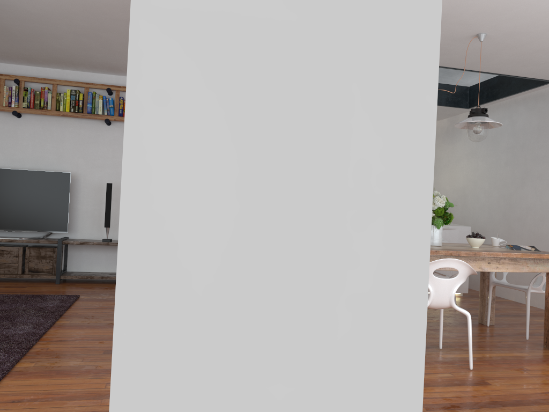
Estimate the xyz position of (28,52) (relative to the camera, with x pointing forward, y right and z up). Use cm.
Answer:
(510, -264, 164)

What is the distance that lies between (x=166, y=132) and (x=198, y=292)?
38cm

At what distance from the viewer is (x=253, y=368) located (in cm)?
116

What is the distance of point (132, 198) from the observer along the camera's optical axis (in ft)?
3.59

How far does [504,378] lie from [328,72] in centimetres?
255

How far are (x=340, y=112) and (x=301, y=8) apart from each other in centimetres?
28

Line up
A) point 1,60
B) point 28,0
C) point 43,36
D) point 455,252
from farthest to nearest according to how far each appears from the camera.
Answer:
point 1,60 → point 43,36 → point 28,0 → point 455,252

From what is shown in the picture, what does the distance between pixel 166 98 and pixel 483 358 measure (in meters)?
3.09

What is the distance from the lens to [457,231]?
5.81 metres

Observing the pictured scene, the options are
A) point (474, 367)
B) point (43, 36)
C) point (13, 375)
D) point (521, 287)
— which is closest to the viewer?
point (13, 375)

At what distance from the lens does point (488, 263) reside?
3480 mm

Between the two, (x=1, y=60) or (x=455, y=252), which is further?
(x=1, y=60)

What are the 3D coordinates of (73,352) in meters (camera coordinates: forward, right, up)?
(2.99, -1.26, -0.92)

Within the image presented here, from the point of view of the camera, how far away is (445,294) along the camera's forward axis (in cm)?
305

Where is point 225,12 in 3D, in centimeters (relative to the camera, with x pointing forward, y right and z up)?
(114, -12, 46)

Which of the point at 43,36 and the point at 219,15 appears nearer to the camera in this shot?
the point at 219,15

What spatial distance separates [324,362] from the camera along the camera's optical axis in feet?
3.93

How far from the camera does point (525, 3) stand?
336 centimetres

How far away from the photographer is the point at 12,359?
2746mm

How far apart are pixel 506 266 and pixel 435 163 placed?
4.33 meters

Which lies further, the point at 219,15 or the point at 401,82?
the point at 401,82

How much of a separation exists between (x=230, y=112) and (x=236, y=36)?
186 mm

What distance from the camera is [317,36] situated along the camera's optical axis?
1191 millimetres
